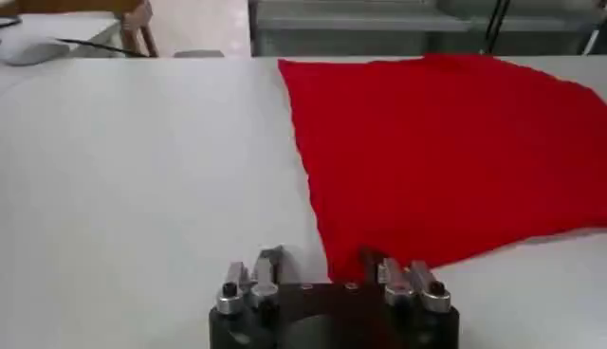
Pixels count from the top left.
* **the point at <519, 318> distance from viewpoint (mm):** 201
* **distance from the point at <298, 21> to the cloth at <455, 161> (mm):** 1096
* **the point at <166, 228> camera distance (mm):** 253
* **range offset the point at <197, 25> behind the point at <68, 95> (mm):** 1269
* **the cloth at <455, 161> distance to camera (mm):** 340
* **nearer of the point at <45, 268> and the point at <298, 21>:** point at <45, 268>
